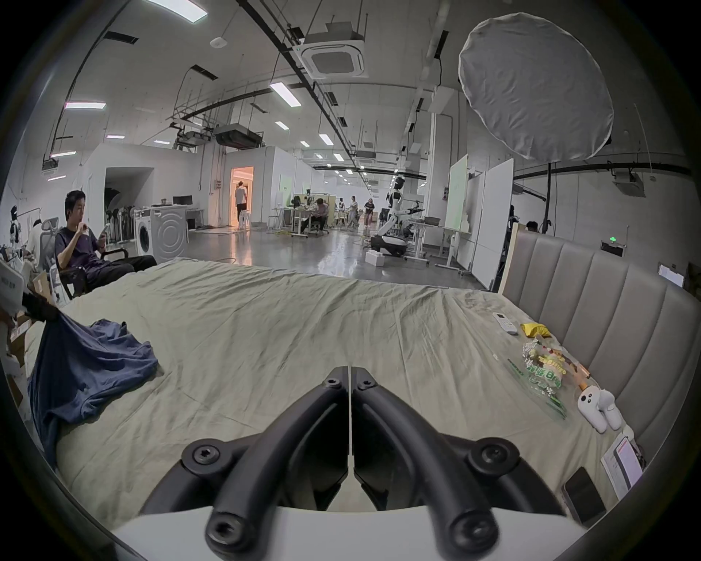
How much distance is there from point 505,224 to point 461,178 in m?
1.756

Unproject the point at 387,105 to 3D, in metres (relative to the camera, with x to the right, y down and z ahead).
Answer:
(1.117, -5.262, 4.675)

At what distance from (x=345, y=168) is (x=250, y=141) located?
11.084 feet

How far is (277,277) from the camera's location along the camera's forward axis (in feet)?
2.865

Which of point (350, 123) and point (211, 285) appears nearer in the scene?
point (211, 285)

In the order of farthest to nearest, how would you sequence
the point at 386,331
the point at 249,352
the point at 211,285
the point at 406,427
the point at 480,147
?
the point at 480,147 > the point at 211,285 > the point at 386,331 > the point at 249,352 > the point at 406,427

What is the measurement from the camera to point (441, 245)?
14.765 ft

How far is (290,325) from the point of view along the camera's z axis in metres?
0.530

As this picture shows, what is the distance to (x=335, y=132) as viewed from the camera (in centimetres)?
572.9

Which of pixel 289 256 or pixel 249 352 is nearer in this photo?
pixel 249 352

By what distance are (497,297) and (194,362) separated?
3.814 ft

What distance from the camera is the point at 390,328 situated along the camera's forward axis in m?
0.560

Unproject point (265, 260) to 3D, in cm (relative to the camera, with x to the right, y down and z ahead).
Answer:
(-131.3, -30.5, 300.7)

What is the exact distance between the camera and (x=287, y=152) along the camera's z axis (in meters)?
6.307

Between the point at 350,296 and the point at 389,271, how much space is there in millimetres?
2330

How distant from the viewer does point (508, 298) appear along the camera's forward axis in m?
0.829

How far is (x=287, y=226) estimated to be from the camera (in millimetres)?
6174

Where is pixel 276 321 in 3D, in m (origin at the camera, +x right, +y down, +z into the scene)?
(-0.204, 0.111, 0.538)

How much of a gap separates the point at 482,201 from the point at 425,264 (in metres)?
1.500

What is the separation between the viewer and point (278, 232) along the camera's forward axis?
18.236 ft

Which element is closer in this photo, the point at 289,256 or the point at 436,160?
the point at 289,256

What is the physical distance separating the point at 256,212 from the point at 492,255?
261.94 inches

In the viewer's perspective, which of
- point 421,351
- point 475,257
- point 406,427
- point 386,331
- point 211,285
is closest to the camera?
point 406,427
